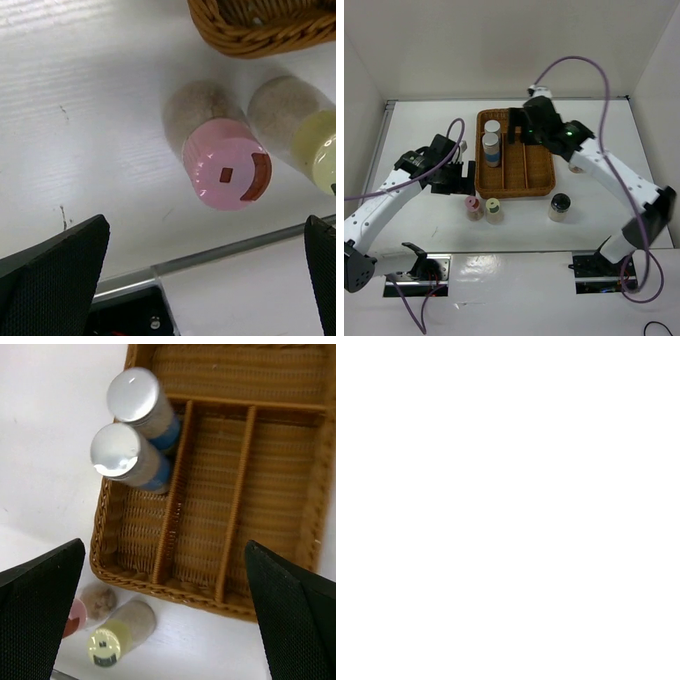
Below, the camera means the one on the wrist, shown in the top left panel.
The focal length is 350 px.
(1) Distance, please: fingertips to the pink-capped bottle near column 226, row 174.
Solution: I'd put it at 4.9cm.
